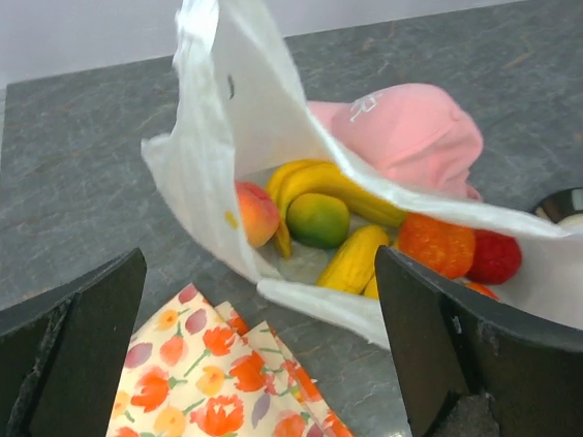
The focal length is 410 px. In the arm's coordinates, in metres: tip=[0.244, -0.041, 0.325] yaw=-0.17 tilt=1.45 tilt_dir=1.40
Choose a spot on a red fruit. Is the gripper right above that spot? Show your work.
Red fruit: at (497, 257)
Going straight down, the gripper lands at: (263, 383)
Gap right in the image ≈ 0.254 m
Gap up in the image ≈ 0.120 m
Image right, in the arm's axes = (cos(yaw), sin(yaw)) = (cos(-0.17), sin(-0.17)) = (0.986, -0.169)
Image up, in the arm's axes = (-sin(yaw), cos(yaw)) = (0.169, 0.986)
Move = gap right × image right + gap up × image up = 0.254 × (0.986, -0.169) + 0.120 × (0.169, 0.986) = (0.271, 0.075) m
New position = tip + move = (0.244, -0.041) + (0.271, 0.075) = (0.515, 0.034) m
Length of the move = √(0.271² + 0.075²) = 0.281 m
Lined up (within 0.02 m)? 0.281 ≥ 0.02, so no
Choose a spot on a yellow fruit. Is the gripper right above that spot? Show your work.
Yellow fruit: at (347, 273)
Going straight down, the gripper lands at: (263, 383)
Gap right in the image ≈ 0.091 m
Gap up in the image ≈ 0.108 m
Image right, in the arm's axes = (cos(yaw), sin(yaw)) = (cos(-0.17), sin(-0.17)) = (0.986, -0.169)
Image up, in the arm's axes = (-sin(yaw), cos(yaw)) = (0.169, 0.986)
Move = gap right × image right + gap up × image up = 0.091 × (0.986, -0.169) + 0.108 × (0.169, 0.986) = (0.108, 0.091) m
New position = tip + move = (0.244, -0.041) + (0.108, 0.091) = (0.352, 0.050) m
Length of the move = √(0.108² + 0.091²) = 0.141 m
Lined up (within 0.02 m)? 0.141 ≥ 0.02, so no
